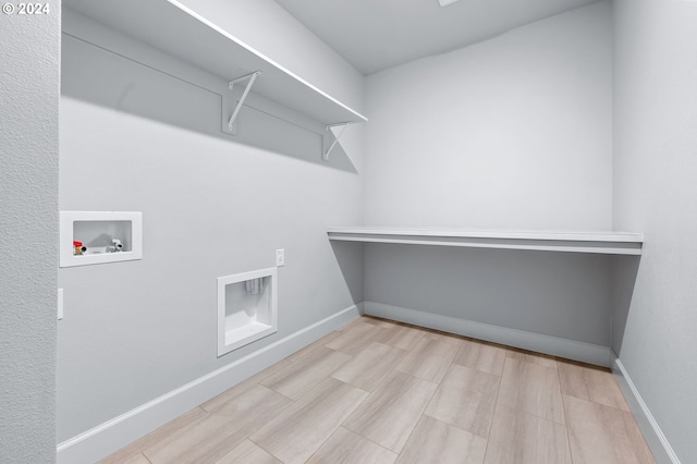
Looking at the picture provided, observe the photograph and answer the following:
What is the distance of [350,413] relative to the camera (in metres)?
1.35

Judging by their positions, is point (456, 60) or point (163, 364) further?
point (456, 60)

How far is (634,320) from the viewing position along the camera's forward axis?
4.55 ft

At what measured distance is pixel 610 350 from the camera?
177 cm

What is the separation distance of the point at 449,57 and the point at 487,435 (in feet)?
8.26

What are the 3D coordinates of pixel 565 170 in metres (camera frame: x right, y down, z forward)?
(1.44, -0.41, 1.89)

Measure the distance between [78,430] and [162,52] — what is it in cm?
155

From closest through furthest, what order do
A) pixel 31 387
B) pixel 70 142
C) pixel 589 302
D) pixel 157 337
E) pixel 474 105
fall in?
pixel 31 387 < pixel 70 142 < pixel 157 337 < pixel 589 302 < pixel 474 105

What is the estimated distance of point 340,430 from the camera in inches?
48.9

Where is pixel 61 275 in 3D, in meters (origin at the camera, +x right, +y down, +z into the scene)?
(-1.00, 0.15, 1.00)

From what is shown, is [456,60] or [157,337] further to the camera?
[456,60]

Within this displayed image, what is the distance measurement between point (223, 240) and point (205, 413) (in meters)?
0.83

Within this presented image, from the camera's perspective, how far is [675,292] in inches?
39.2

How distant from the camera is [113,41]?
112 cm

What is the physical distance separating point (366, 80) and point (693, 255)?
2560mm

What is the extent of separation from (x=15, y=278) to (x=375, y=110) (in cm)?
263

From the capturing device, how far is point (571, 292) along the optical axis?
75.0 inches

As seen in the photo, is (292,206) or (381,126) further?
(381,126)

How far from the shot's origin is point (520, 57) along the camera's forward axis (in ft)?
6.64

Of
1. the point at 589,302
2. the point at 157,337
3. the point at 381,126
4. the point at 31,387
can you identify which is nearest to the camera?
the point at 31,387

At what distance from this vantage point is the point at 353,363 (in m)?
1.82

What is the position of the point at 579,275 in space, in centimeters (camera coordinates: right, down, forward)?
(152, 28, 188)

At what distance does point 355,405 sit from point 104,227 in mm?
1367
